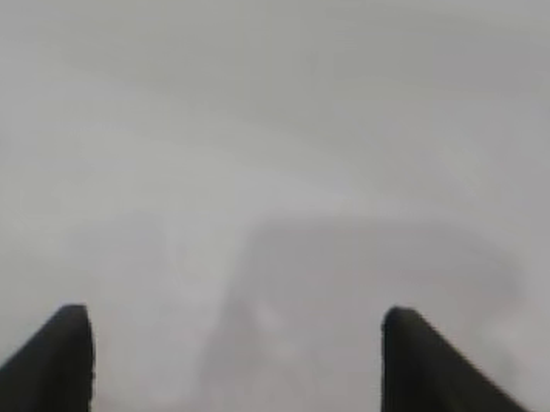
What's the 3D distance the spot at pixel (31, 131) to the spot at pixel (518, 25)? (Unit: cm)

I get 17 centimeters.

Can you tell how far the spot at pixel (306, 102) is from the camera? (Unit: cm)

The camera is 26 centimeters from the spot at pixel (306, 102).

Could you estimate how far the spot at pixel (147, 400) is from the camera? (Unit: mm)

I'd estimate 256 millimeters.

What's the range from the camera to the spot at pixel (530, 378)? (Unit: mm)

241 millimeters, roughly.

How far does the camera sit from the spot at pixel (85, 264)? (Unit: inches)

Around 10 inches.

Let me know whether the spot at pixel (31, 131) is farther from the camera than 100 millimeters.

yes

